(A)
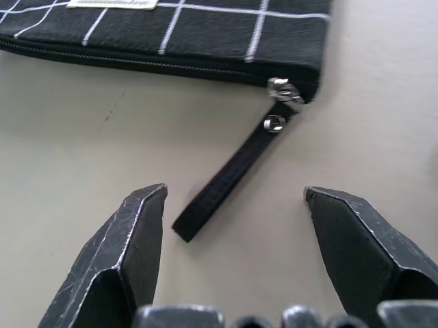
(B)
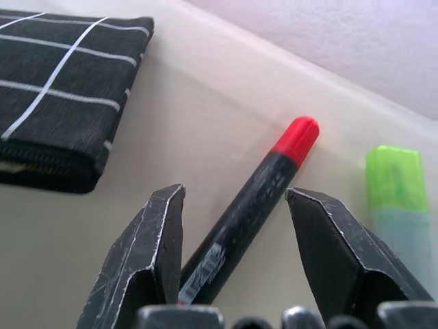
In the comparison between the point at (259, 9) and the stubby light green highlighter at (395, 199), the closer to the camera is the stubby light green highlighter at (395, 199).
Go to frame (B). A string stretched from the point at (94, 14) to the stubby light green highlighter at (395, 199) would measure 20.3cm.
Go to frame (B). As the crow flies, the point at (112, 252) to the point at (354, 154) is 14.2cm.
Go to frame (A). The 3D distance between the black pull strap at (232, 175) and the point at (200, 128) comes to 2.9cm.
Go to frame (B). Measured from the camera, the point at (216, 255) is 11.7cm away.
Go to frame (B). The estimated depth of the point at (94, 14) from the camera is 16.8cm.
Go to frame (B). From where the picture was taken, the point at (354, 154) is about 15.5cm away.
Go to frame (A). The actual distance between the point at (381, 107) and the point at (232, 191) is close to 7.4cm.
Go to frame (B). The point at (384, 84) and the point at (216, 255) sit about 15.6cm from each other.
